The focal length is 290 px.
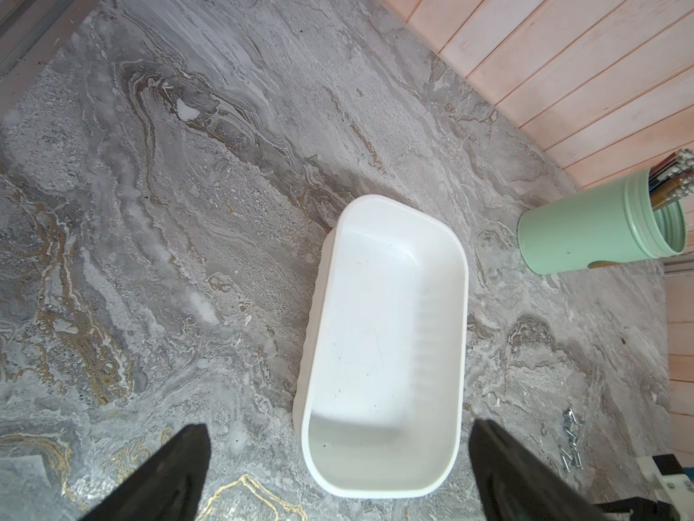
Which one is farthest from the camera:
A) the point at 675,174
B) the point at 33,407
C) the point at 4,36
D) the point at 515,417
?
the point at 515,417

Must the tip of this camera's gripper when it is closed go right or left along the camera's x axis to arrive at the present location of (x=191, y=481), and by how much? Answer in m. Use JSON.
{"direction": "left", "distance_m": 0.042}

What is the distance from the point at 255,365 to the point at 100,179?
0.196 m

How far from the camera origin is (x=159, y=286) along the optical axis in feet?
0.795

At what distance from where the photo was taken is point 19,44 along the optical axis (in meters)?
0.229

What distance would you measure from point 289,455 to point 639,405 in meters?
0.661

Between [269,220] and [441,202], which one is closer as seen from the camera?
[269,220]

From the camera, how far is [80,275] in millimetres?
220

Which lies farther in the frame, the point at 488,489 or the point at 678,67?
the point at 678,67

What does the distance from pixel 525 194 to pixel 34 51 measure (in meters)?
0.616

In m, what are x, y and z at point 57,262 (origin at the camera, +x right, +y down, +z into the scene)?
(-0.220, 0.002, 0.215)

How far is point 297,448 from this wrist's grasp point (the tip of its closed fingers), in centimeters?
21.1

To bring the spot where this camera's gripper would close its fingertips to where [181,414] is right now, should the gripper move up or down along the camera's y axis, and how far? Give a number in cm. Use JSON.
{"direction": "down", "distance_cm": 6.6}

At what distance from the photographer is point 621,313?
57.5 centimetres

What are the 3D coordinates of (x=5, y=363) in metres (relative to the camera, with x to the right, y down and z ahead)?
(-0.236, 0.066, 0.193)

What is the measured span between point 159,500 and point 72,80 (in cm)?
32.1

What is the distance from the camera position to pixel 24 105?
0.224 metres

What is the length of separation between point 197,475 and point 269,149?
0.284 metres

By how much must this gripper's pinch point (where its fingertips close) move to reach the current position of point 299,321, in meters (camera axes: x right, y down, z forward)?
(-0.046, 0.005, 0.196)

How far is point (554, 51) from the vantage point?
1.437 feet

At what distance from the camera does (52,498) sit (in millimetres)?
191

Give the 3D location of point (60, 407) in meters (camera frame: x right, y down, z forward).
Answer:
(-0.206, 0.099, 0.202)

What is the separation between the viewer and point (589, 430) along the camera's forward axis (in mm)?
469

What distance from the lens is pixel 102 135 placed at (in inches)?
9.59

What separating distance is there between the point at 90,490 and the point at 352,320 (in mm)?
240

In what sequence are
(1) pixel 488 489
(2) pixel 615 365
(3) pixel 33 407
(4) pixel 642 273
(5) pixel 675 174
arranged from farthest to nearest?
(4) pixel 642 273 → (2) pixel 615 365 → (5) pixel 675 174 → (3) pixel 33 407 → (1) pixel 488 489

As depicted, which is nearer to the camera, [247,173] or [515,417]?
[247,173]
